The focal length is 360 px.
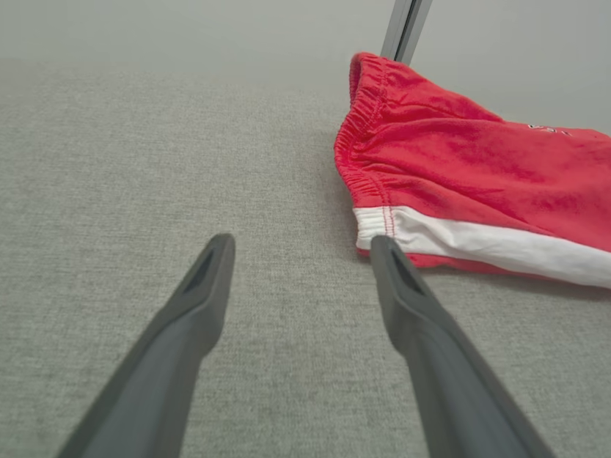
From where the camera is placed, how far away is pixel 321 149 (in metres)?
0.270

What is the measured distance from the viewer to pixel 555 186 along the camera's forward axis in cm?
20.7

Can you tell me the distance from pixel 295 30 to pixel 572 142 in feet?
1.739

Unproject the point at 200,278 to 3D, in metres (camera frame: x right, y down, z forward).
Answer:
(-0.026, 0.012, 0.089)

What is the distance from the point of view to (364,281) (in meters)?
0.183

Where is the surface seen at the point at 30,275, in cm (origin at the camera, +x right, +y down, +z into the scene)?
(-12.2, 2.1, 16.0)

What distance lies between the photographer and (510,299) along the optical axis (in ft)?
0.621

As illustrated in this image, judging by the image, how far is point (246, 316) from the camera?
0.526ft

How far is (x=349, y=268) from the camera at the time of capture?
187mm

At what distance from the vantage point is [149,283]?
0.165m

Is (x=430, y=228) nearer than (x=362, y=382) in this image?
No

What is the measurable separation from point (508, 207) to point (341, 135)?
103 mm

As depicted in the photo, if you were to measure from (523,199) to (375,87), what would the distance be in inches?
4.22

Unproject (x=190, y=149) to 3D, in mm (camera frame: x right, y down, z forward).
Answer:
(-78, -55, 246)

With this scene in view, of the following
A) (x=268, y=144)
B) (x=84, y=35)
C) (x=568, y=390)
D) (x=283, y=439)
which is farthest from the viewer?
(x=84, y=35)

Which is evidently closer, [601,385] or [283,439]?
[283,439]

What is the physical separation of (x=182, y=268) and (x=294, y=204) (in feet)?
0.250

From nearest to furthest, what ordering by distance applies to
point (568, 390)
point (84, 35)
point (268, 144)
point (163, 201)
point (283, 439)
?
point (283, 439) → point (568, 390) → point (163, 201) → point (268, 144) → point (84, 35)

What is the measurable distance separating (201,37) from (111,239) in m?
0.561

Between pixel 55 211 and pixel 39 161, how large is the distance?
51 mm

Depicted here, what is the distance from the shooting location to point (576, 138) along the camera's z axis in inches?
8.90

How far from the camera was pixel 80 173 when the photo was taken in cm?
21.3

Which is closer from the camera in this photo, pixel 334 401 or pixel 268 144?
pixel 334 401
